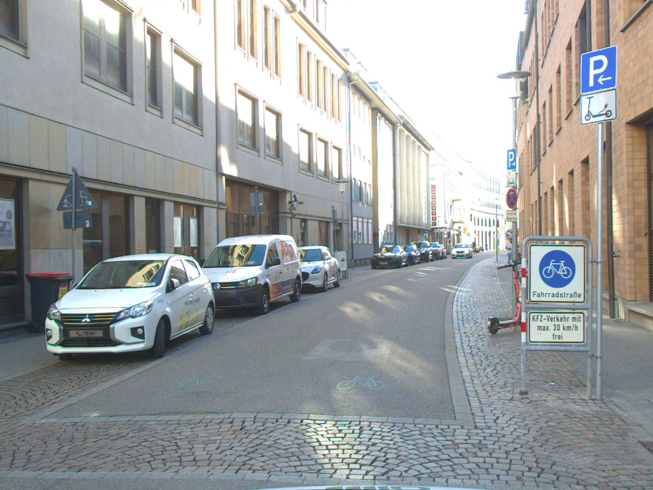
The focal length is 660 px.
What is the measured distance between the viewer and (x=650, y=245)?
39.4ft

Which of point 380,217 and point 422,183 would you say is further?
point 422,183

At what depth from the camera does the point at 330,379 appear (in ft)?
25.3

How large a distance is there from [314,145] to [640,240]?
23971 mm

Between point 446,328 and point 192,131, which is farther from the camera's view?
point 192,131

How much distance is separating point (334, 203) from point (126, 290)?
28754mm

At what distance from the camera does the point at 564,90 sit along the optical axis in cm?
2173

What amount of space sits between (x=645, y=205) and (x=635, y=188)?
0.35m

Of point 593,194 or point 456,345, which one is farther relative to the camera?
point 593,194

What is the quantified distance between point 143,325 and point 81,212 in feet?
15.5

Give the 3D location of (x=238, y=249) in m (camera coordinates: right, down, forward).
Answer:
(-2.42, 0.11, 18.15)

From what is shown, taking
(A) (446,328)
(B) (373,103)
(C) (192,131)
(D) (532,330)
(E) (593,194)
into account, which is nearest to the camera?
(D) (532,330)

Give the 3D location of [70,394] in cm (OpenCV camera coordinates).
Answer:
(-293, 163, 764)

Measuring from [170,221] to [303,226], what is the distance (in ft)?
47.6

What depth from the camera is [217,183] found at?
74.0 feet

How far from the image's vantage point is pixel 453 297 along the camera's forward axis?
18329 millimetres

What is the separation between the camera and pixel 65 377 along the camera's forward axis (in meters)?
8.66

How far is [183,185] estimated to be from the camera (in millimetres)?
19556

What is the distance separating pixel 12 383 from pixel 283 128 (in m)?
22.0

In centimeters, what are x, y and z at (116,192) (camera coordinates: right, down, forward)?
(-494, -118, 1562)

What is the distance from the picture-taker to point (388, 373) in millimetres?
7935

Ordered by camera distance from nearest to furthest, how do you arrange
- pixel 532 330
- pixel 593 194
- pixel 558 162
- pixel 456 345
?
pixel 532 330 < pixel 456 345 < pixel 593 194 < pixel 558 162

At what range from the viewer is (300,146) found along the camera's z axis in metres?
32.4
